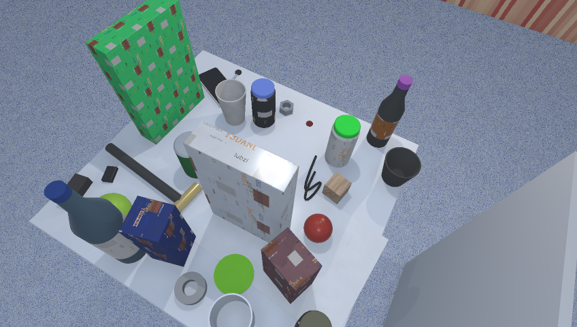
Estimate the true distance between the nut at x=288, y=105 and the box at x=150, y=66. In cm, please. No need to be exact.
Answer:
About 39 cm apart.
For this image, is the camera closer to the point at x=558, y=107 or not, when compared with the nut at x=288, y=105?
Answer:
No.
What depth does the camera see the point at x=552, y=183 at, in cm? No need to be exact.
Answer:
It's roughly 73 cm from the lens.
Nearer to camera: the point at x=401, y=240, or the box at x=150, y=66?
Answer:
The box at x=150, y=66 is nearer the lens.
